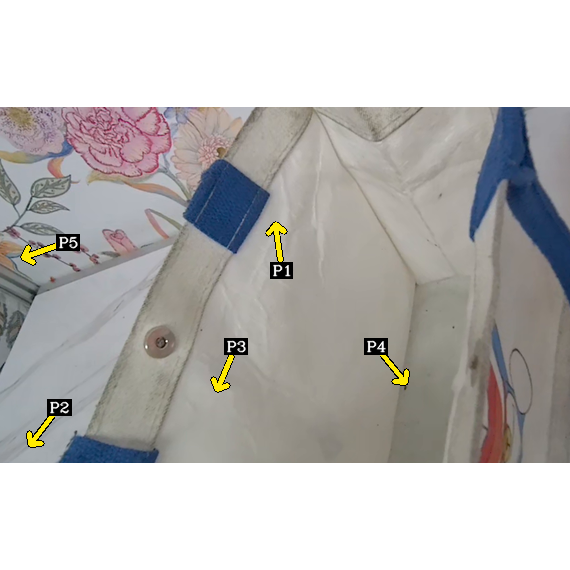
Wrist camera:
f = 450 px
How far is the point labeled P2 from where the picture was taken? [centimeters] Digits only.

66.7

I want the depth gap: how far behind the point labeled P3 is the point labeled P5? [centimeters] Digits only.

64.0

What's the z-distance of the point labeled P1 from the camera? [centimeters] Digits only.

26.1

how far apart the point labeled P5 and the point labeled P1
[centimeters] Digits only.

77.0

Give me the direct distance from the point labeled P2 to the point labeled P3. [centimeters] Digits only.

54.9

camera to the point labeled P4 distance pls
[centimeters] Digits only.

35.7

